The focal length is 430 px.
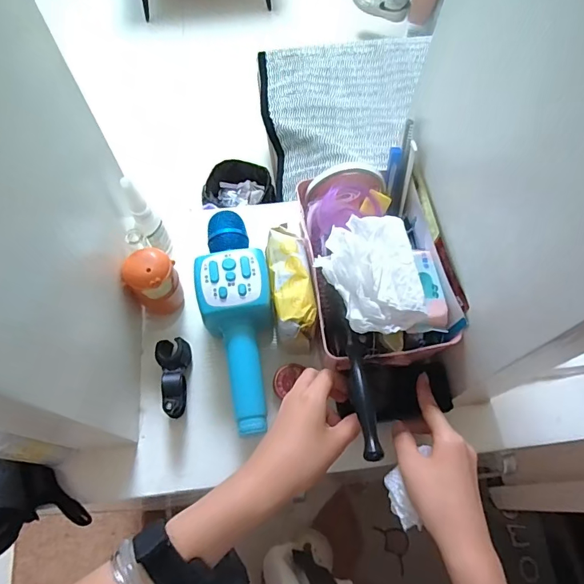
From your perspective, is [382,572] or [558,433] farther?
[382,572]

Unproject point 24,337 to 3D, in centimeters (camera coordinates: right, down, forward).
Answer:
(-29.9, 5.1, 48.2)

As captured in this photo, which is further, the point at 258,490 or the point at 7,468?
the point at 7,468

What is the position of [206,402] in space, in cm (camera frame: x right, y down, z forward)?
(-9.0, 11.6, 45.5)

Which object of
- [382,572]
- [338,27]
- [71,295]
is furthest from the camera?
[338,27]

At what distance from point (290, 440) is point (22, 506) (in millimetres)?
252

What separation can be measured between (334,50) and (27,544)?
160.2 centimetres

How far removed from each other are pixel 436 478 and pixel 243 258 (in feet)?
0.86

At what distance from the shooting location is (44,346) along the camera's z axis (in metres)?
0.51

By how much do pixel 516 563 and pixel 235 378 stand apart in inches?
43.66

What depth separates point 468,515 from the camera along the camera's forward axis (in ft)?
1.07

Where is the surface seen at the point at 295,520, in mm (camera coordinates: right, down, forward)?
(8, 611, 1156)

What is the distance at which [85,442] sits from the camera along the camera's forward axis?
0.45 metres

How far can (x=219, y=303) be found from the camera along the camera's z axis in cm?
42.2

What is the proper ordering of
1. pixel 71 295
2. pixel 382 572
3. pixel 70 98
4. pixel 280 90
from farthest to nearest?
pixel 280 90 → pixel 382 572 → pixel 71 295 → pixel 70 98

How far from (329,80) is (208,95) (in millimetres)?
1237

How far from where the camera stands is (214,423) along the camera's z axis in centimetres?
44.6

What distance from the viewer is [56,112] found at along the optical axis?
15.08 inches

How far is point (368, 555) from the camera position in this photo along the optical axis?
113.2 centimetres

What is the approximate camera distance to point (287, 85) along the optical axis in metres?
1.35

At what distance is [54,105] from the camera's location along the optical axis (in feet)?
1.24

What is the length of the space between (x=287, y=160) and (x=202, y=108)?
4.308ft

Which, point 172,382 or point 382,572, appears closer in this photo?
point 172,382
